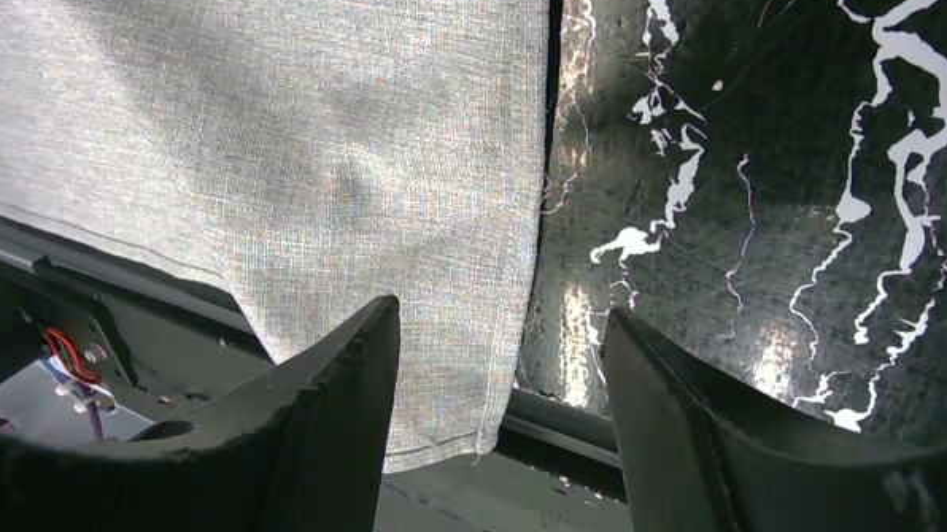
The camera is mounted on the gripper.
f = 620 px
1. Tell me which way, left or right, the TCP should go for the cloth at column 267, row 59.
left
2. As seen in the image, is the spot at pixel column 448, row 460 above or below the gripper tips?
below
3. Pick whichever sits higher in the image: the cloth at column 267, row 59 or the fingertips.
the cloth at column 267, row 59
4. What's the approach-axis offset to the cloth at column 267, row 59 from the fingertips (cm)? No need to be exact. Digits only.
9
